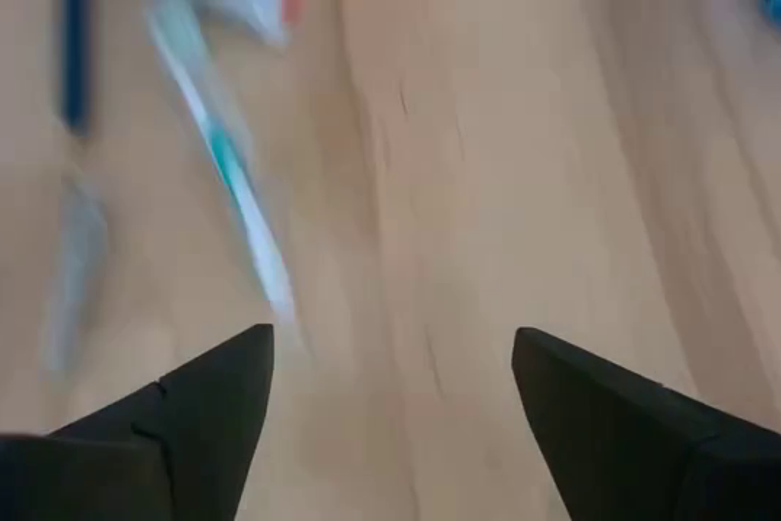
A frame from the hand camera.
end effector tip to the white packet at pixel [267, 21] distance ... 19 cm
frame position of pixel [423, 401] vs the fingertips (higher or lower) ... lower
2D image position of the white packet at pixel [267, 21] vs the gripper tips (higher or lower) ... higher
